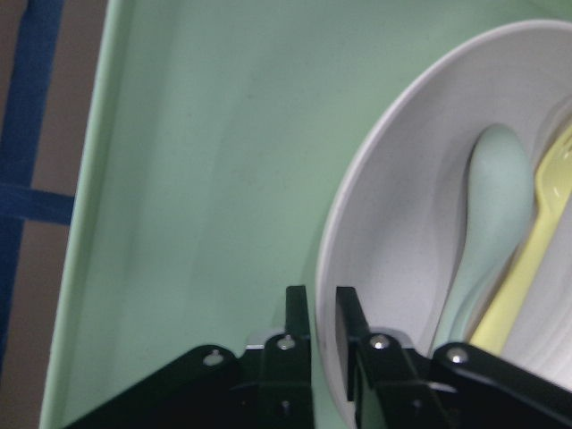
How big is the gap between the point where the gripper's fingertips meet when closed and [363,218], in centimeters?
4.0

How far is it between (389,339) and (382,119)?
0.081m

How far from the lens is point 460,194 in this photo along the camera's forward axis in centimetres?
18.0

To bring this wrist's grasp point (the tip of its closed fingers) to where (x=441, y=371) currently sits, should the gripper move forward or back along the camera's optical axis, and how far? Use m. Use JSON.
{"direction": "back", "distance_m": 0.053}

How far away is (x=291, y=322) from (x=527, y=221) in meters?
0.128

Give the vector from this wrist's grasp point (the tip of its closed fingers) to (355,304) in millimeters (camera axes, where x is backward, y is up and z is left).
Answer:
(19, 8, -9)

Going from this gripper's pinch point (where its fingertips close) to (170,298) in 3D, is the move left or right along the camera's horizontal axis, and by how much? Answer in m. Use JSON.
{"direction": "left", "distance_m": 0.056}

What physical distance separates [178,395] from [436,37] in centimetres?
15.8

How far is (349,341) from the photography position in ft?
0.403

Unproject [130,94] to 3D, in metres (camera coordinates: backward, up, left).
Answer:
(-0.131, 0.037, 0.051)

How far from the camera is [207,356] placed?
0.108 metres

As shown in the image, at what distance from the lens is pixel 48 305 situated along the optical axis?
0.137 m

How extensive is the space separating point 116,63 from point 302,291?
0.097 metres

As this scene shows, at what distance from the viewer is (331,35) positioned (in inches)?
5.95

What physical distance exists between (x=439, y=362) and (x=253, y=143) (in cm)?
9.2

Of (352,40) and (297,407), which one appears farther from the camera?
(352,40)

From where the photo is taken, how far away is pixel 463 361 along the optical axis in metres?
0.104

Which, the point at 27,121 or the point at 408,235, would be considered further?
the point at 408,235

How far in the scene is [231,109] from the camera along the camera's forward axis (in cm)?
14.4

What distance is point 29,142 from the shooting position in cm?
12.5

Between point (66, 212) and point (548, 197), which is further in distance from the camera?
point (548, 197)

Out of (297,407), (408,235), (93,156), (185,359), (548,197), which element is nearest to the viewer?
(297,407)

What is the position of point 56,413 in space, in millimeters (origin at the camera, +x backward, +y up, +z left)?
(-143, -69, 81)

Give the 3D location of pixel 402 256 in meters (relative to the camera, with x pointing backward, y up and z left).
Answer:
(-0.181, -0.019, -0.047)

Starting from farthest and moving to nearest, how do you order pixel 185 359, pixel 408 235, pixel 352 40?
1. pixel 408 235
2. pixel 352 40
3. pixel 185 359

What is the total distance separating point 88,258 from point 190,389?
65 mm

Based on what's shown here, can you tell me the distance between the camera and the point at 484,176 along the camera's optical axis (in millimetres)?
174
